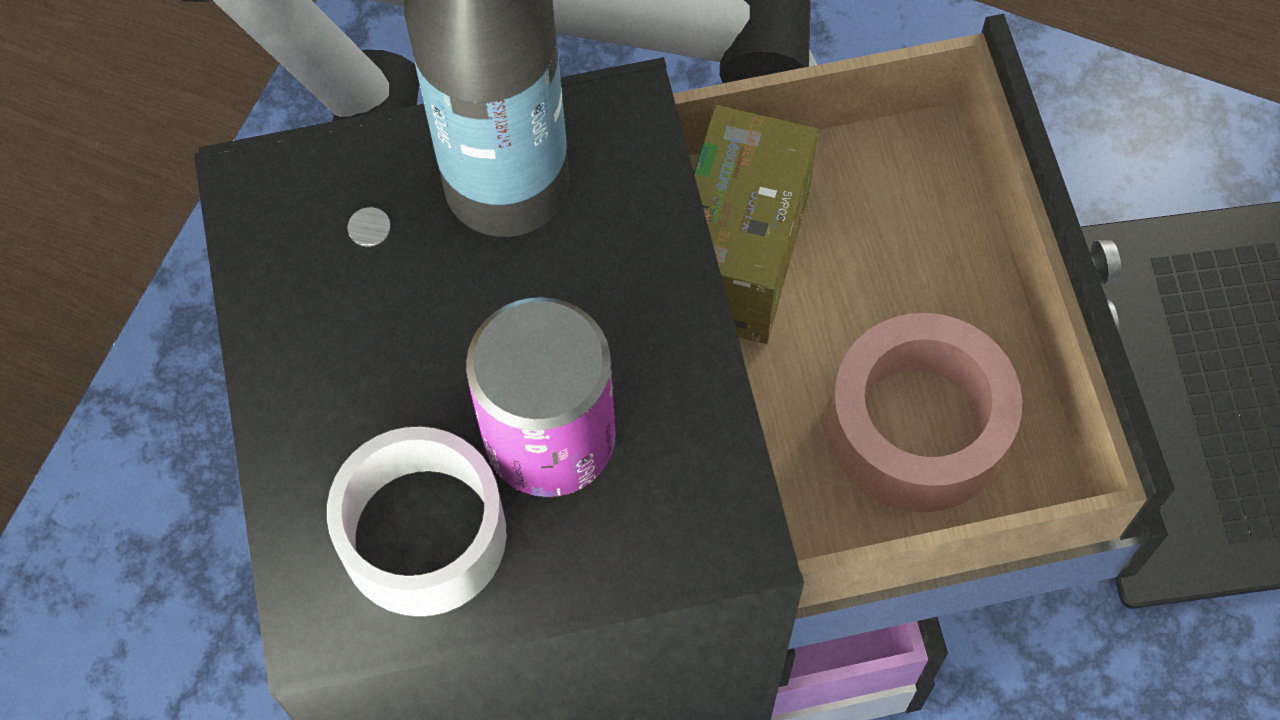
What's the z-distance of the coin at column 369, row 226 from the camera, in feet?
Approximately 3.6 ft
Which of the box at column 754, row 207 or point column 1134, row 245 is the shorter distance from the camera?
The box at column 754, row 207
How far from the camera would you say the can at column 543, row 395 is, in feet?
Approximately 3.0 ft
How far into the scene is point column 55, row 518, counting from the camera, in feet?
Approximately 5.0 ft
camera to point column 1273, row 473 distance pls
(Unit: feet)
Approximately 5.0 ft
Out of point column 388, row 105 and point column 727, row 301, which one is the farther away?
Point column 388, row 105
